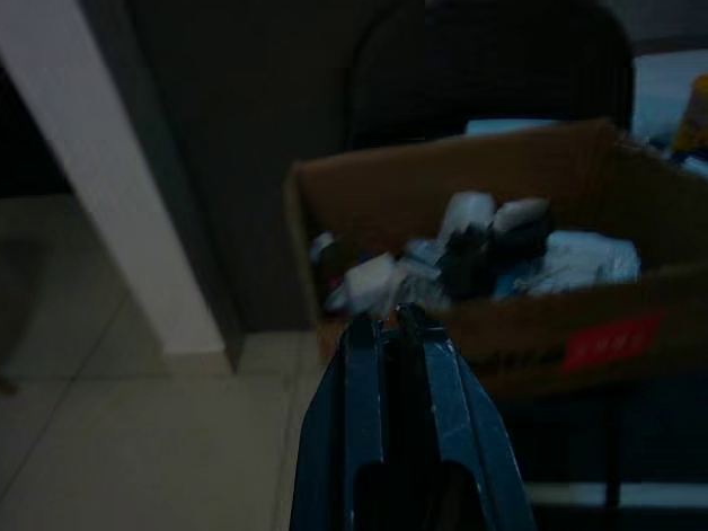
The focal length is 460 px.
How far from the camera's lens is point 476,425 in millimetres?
69

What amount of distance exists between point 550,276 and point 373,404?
1.797ft

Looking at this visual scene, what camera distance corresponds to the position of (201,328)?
1.004m

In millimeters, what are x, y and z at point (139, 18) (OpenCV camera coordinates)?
(-333, -383, 704)

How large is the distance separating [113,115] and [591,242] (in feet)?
2.340

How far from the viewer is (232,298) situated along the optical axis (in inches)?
43.18

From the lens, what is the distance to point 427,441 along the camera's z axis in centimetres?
6.8

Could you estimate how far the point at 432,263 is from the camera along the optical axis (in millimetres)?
594

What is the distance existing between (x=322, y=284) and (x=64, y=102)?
1.615 feet

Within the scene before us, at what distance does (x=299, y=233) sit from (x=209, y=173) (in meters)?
0.440

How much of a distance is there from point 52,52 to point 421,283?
605 mm

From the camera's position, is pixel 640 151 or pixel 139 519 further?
pixel 139 519

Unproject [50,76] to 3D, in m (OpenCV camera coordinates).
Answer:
(-0.442, -0.276, 0.662)

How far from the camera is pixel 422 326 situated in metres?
0.083

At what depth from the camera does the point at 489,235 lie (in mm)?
573

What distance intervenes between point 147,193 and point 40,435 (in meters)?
0.639

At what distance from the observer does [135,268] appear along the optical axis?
89.8cm

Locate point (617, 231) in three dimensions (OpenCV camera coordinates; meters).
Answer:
(0.370, -0.048, 0.637)

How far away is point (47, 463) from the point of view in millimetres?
950

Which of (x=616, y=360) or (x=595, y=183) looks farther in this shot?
(x=595, y=183)

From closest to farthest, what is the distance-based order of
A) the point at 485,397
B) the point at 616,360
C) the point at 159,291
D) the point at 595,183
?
the point at 485,397
the point at 616,360
the point at 595,183
the point at 159,291

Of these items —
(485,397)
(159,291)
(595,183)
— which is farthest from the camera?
(159,291)

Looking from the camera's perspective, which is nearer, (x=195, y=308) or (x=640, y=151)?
(x=640, y=151)
